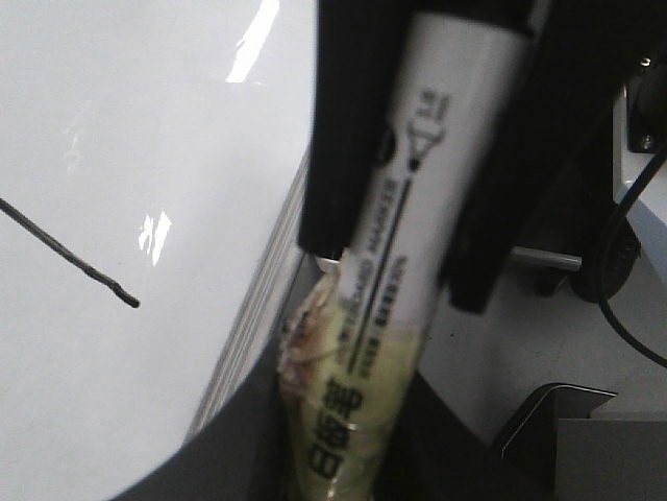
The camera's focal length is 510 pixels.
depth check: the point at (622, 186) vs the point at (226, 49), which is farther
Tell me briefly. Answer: I think the point at (622, 186).
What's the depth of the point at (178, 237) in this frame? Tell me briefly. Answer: The camera is 9.2 inches from the point at (178, 237).
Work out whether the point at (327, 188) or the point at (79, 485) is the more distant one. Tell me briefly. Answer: I'd go with the point at (79, 485).
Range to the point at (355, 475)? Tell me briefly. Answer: It's roughly 3.1 inches from the lens.
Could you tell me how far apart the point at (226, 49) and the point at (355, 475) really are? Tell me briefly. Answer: Roughly 9.3 inches.
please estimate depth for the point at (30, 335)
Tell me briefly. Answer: It's 7.7 inches away.
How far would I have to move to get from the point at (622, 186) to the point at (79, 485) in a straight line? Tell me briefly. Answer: Around 14.3 inches, point to point.
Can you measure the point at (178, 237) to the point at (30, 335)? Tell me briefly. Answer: It comes to 2.7 inches.
